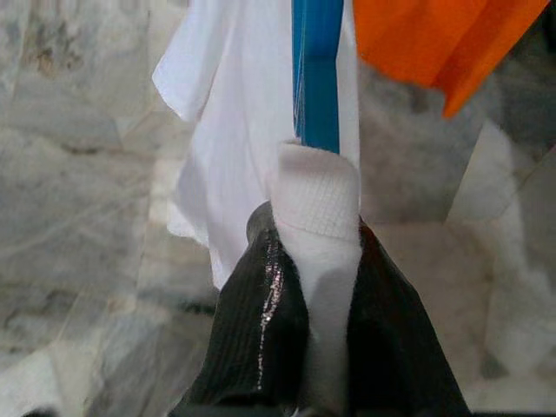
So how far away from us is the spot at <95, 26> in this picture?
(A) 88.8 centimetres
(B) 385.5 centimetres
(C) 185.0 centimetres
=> (A) 88.8 centimetres
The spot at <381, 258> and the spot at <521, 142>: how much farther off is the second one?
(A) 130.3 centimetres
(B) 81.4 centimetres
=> (B) 81.4 centimetres
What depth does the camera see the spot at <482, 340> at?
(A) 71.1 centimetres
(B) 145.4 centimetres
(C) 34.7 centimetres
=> (A) 71.1 centimetres
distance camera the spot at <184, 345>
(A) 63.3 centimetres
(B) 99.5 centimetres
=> (A) 63.3 centimetres
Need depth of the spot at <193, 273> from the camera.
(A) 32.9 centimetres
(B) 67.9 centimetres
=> (B) 67.9 centimetres
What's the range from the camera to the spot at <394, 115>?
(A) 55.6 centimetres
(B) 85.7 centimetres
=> (B) 85.7 centimetres
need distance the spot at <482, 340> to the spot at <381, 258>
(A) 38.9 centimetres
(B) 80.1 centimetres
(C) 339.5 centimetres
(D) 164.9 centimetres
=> (B) 80.1 centimetres
